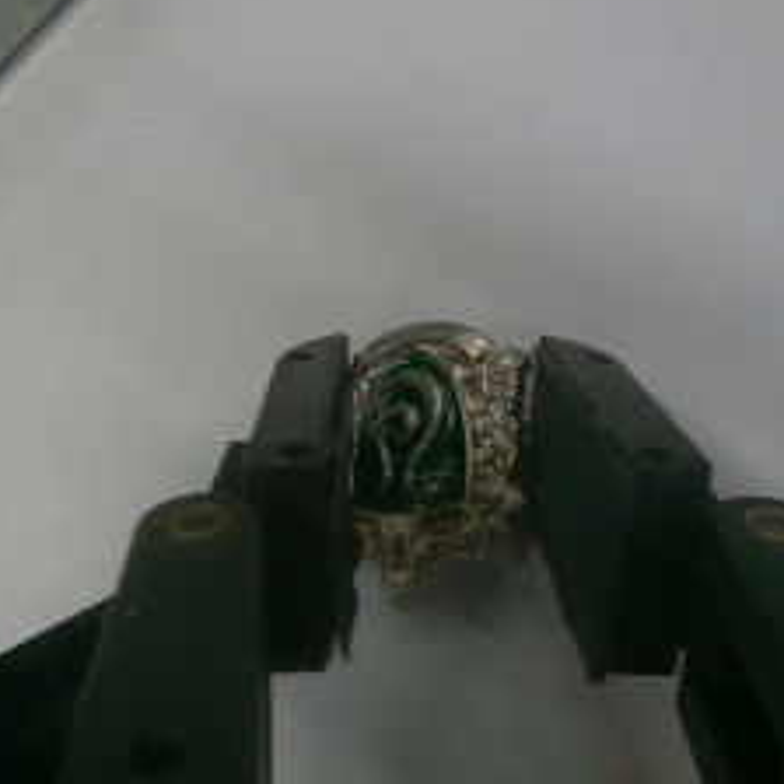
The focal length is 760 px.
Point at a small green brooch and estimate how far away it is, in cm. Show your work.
Position in the image: (428, 446)
Edges: (425, 581), (446, 323)
Size in pixels = sqrt((446 - 425)^2 + (581 - 323)^2) = 259 px
Actual size: about 3.2 cm
Depth = focal length * actual size / size in pixels = 760 * 3.2 / 259 = 9.4 cm
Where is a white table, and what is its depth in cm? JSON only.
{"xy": [761, 155], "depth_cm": 13.3}
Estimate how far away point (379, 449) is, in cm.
9.1
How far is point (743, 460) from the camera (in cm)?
11.5
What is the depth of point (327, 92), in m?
0.144
